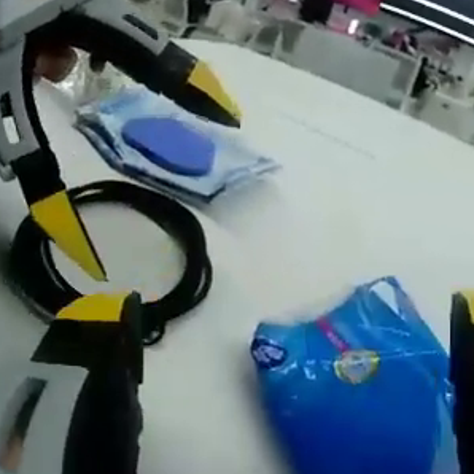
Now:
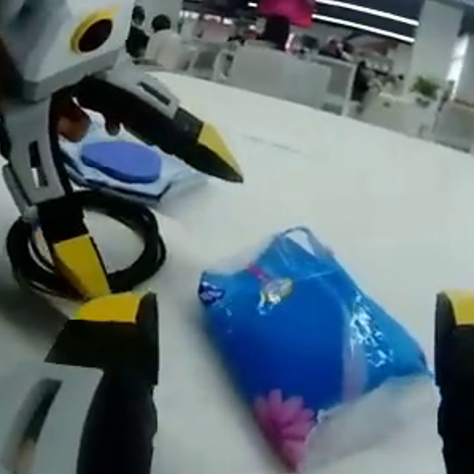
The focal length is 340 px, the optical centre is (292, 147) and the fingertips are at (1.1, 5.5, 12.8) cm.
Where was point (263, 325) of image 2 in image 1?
[333, 402]
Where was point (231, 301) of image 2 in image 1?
[294, 367]
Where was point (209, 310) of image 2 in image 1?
[266, 376]
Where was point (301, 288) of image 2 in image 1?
[388, 367]
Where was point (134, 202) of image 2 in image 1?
[177, 200]
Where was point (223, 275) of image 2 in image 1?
[283, 327]
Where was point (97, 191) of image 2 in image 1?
[135, 181]
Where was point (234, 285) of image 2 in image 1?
[297, 342]
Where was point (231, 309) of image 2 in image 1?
[294, 378]
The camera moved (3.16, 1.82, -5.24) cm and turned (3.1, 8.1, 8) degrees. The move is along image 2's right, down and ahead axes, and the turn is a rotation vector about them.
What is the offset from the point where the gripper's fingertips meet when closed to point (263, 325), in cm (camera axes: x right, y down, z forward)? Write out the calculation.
Same point in image 1: (333, 402)
Lens distortion: too large to triangulate
Estimated depth ≈ 15.2 cm
Right of the camera ≈ -1.5 cm
Down from the camera ≈ 8.9 cm
From the fingertips = (right, down, depth) - fingertips = (-1.5, 8.9, 15.2) - (1.1, 5.5, 12.8) = (-2.6, 3.4, 2.4) cm
If I closed now, would that point be between the fingertips? no
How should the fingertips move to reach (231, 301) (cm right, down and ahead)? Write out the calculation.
Same point in image 1: (294, 367)
Lens distortion: too large to triangulate
Estimated depth ≈ 17.3 cm
Right of the camera ≈ -3.4 cm
Down from the camera ≈ 8.6 cm
From the fingertips = (right, down, depth) - fingertips = (-3.4, 8.6, 17.3) - (1.1, 5.5, 12.8) = (-4.5, 3.1, 4.5) cm
If I closed now, would that point be between the fingertips? no
